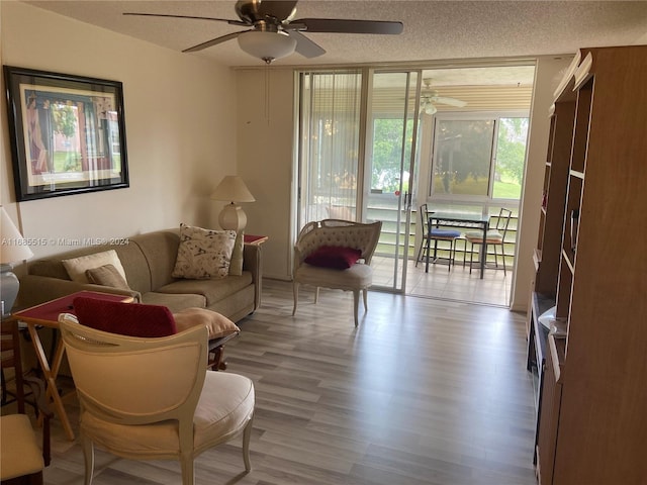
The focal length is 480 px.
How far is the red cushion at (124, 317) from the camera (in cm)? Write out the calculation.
Edge pixels: (74, 312), (175, 324)
Actual size ≈ 38.1 cm
Size in the image = sqrt((175 - 74)^2 + (324 - 312)^2) = 102 px
Distance from the camera = focal length * actual size / size in the image = 480 * 38.1 / 102 = 179.3 cm
